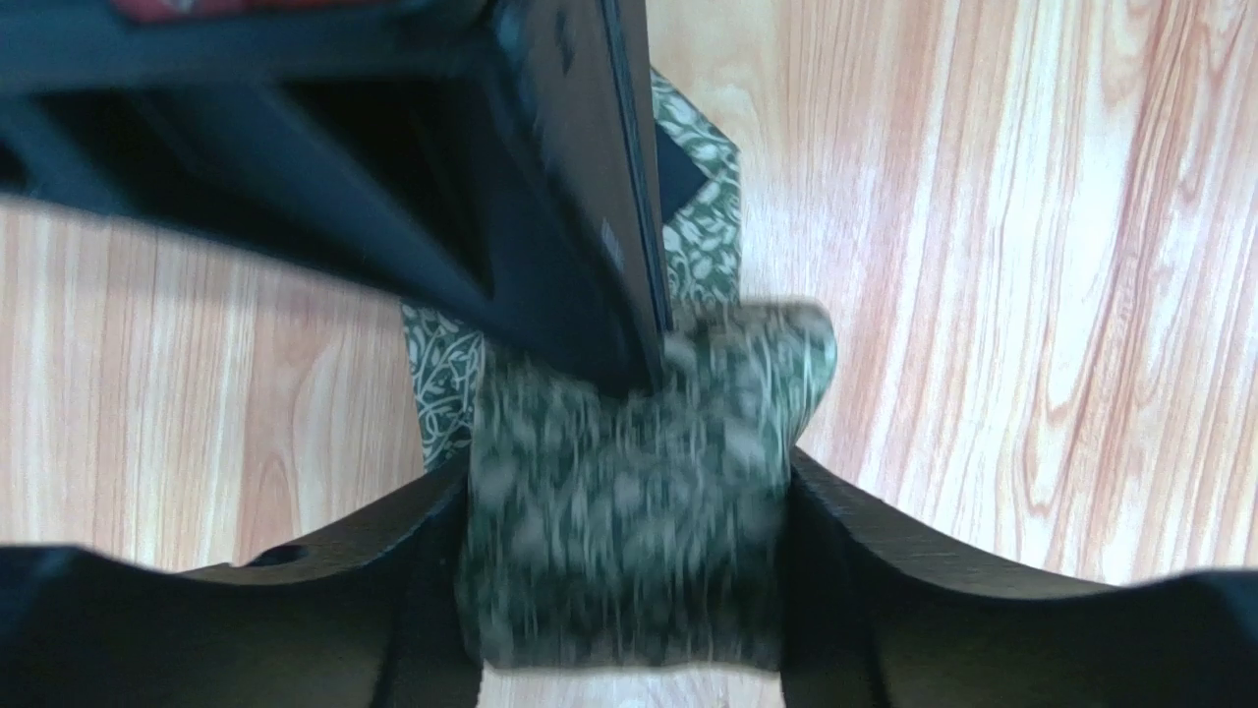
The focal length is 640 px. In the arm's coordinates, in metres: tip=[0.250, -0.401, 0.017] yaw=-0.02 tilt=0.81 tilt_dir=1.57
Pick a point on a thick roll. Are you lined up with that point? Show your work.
Thick roll: pixel (634, 566)
Spot straight below the gripper: (634, 441)
Gap right in the image ≈ 0.001 m
Gap up in the image ≈ -0.011 m
Image right, in the arm's axes = (cos(yaw), sin(yaw)) = (cos(-0.02), sin(-0.02)) = (1.000, -0.020)
Image up, in the arm's axes = (-sin(yaw), cos(yaw)) = (0.020, 1.000)
Move = gap right × image right + gap up × image up = 0.001 × (1.000, -0.020) + (-0.011) × (0.020, 1.000) = (0.001, -0.011) m
Target = tip + move = (0.250, -0.401) + (0.001, -0.011) = (0.251, -0.412) m
Length of the move = √(0.001² + (-0.011)²) = 0.011 m
Lined up (within 0.02 m)? 0.011 < 0.02, so yes
